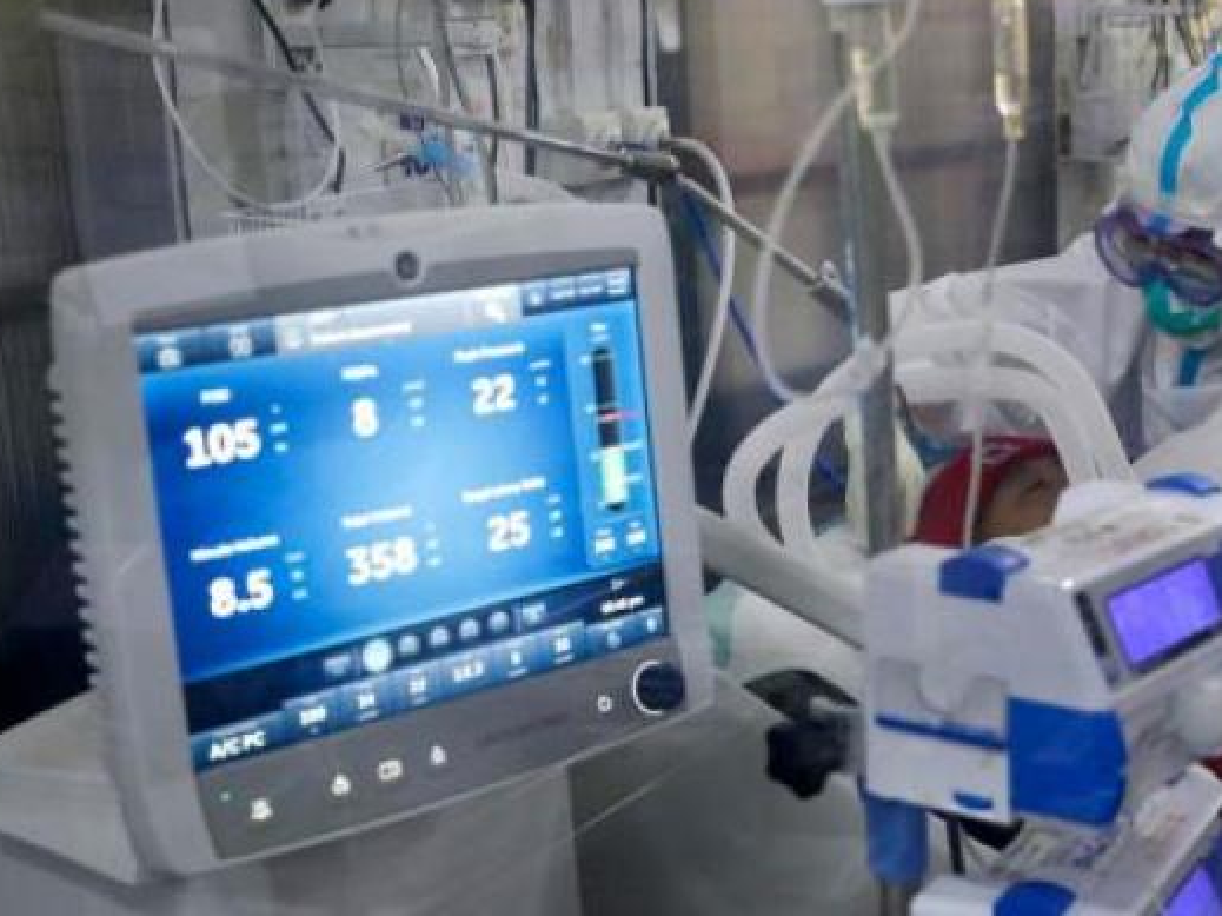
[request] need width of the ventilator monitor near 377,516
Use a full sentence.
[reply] The true width of the ventilator monitor near 377,516 is 36.9 cm.
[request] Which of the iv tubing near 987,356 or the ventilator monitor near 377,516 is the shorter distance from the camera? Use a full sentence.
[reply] Comparing how far the iv tubing near 987,356 and the ventilator monitor near 377,516 are from the camera, the nearer is the ventilator monitor.
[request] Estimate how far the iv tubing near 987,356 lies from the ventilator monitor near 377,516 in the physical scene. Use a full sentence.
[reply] From the ventilator monitor near 377,516 to the iv tubing near 987,356 it is 61.5 cm.
